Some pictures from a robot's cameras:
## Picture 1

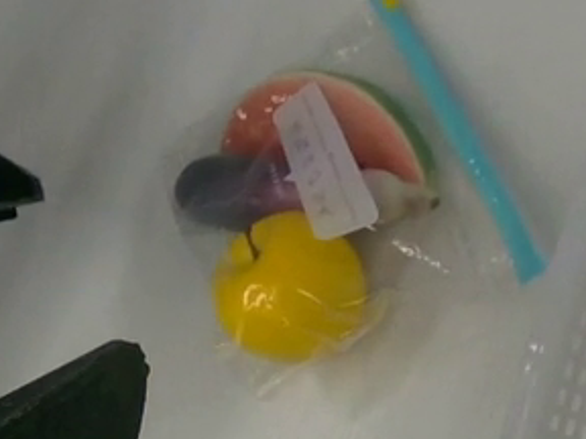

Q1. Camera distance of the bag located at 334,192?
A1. approximately 429 mm

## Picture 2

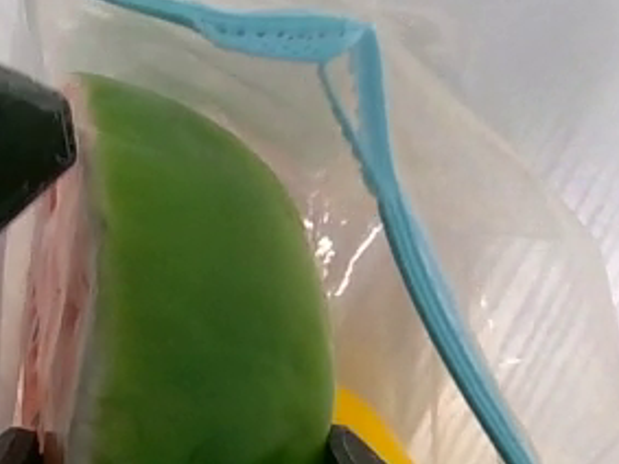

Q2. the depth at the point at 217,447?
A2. approximately 112 mm

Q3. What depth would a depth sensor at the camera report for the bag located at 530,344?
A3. approximately 221 mm

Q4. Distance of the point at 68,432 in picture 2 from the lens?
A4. approximately 107 mm

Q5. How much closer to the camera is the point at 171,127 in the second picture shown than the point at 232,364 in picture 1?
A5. 354 mm

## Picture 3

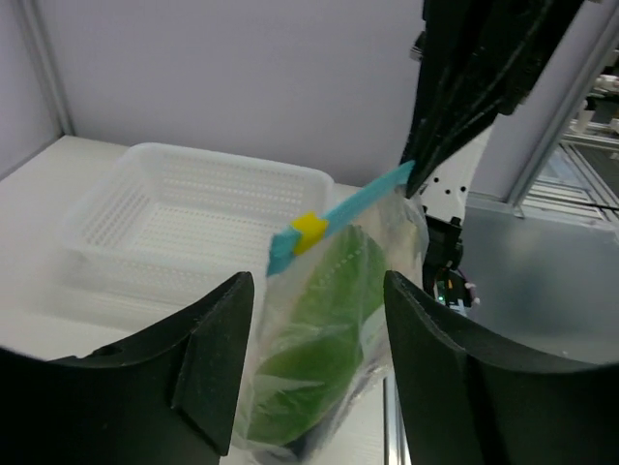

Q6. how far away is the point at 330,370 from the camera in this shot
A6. approximately 186 mm

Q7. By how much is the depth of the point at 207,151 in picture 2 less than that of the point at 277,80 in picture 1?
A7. 349 mm

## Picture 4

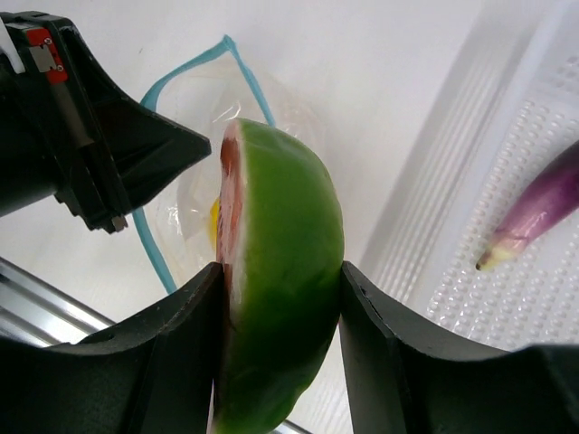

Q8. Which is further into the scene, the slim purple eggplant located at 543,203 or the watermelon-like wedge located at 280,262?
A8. the slim purple eggplant

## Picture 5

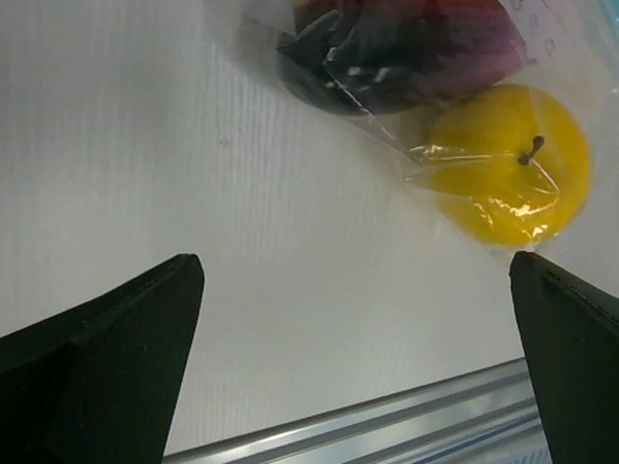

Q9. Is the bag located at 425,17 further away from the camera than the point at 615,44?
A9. no

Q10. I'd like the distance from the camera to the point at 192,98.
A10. approximately 223 mm

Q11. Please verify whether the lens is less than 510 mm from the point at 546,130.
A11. yes

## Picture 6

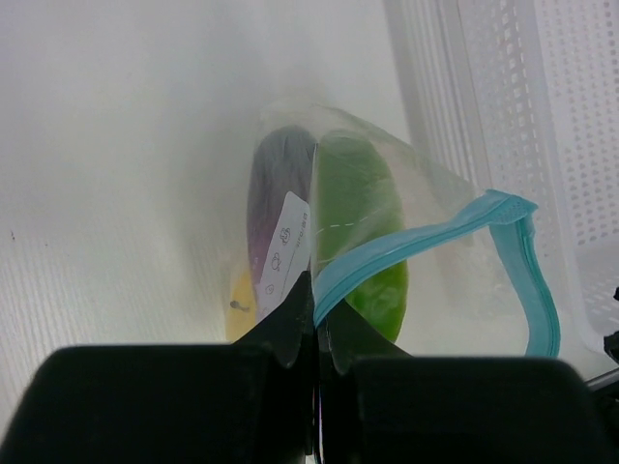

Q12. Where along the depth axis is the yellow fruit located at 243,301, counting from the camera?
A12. approximately 298 mm

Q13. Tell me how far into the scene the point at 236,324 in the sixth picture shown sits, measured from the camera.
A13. approximately 297 mm

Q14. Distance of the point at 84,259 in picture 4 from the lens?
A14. approximately 382 mm

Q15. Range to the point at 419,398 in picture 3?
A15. approximately 95 mm

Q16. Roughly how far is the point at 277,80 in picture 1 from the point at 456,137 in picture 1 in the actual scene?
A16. approximately 113 mm

